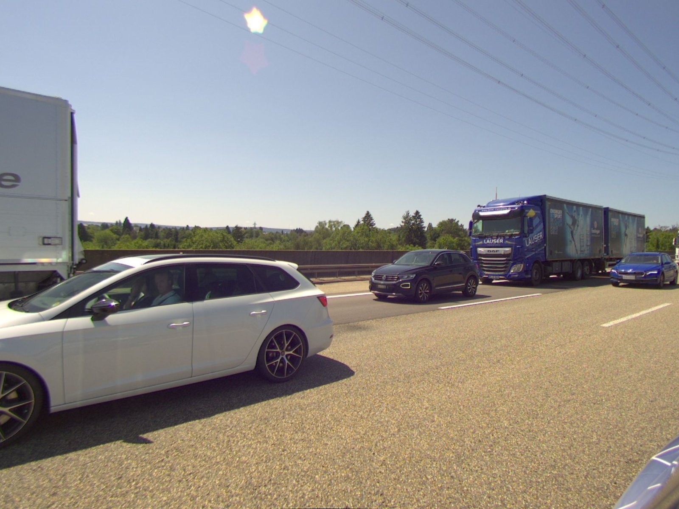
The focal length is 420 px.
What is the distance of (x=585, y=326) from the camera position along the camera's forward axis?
8.51 metres

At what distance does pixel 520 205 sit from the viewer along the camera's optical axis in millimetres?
17901

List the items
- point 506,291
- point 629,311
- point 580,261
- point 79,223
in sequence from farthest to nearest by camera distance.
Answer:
point 580,261 → point 506,291 → point 629,311 → point 79,223

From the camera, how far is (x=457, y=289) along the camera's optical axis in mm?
13410

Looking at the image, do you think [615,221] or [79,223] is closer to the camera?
[79,223]

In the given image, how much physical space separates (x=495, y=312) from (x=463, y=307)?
115 cm

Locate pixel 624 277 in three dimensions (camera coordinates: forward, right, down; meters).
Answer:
(18.16, 12.04, 0.93)

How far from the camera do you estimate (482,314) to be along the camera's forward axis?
9.98 meters

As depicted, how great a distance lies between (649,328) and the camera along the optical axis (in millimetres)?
8374

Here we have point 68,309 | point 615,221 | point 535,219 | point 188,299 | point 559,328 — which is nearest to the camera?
point 68,309

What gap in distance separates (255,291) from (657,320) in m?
9.22

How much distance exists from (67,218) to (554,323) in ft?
30.1

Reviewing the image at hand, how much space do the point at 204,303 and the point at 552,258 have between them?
61.8 feet

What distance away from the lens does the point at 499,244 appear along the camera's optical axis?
60.2 feet

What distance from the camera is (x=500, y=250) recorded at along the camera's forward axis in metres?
18.4

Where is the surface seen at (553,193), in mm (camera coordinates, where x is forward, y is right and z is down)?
(19218, 9618, -2636)

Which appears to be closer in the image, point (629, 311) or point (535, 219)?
point (629, 311)

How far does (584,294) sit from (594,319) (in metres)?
6.02

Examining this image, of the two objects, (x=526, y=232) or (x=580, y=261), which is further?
(x=580, y=261)

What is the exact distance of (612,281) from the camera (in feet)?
66.2

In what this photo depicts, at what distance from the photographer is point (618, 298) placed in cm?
1354

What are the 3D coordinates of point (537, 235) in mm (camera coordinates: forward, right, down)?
(18463, 8570, -785)

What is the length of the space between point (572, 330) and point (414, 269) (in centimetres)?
476
